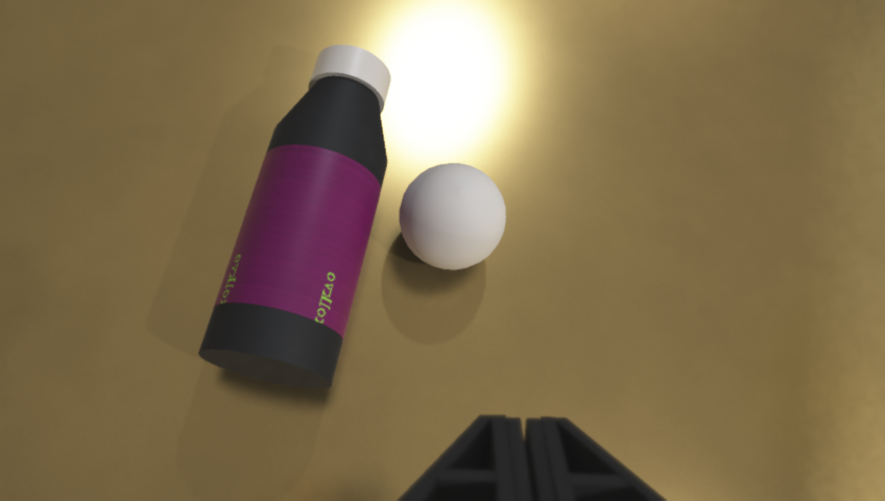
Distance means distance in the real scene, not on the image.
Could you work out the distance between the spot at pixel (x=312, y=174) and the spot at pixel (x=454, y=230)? around 5 centimeters
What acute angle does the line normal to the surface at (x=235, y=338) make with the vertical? around 24°
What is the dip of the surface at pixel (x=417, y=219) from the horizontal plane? around 56°
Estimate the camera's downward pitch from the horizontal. around 66°
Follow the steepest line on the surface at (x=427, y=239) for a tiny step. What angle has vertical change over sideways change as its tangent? around 63°
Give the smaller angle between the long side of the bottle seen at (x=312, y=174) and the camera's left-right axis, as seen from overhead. around 79°
